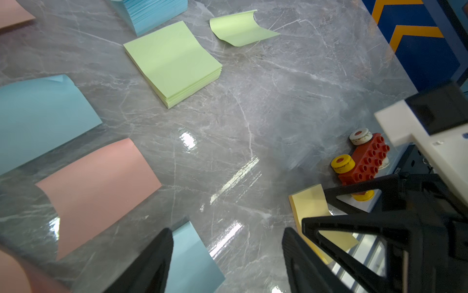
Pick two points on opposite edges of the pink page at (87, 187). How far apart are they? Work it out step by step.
Actual span ~ 6.2 cm
Edge pixels: (71, 163), (111, 224)
Span in the image = sqrt((111 - 71)**2 + (224 - 163)**2) = 73 px
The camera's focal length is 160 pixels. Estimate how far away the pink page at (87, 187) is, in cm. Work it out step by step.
Depth = focal length * actual span / span in the image = 160 * 6.2 / 73 = 13.6 cm
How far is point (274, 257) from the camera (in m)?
0.194
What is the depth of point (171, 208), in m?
0.168
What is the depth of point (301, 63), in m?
0.268
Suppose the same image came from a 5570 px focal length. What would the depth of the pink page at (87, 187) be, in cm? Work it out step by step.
Depth = focal length * actual span / span in the image = 5570 * 6.2 / 73 = 473.1 cm
